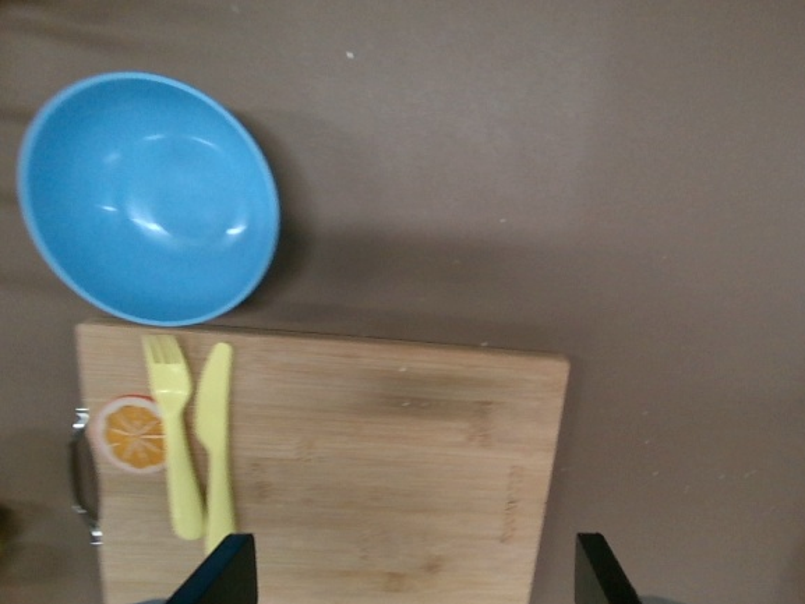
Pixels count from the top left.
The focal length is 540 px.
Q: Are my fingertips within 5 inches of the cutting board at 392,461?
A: Nope.
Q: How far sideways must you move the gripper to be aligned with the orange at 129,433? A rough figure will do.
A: Left 8 inches.
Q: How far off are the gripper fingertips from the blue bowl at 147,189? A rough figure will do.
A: 11 inches.
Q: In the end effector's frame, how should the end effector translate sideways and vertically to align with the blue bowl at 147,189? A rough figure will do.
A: Left 7 inches, up 5 inches.
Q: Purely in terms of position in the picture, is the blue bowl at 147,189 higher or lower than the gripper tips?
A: Higher.
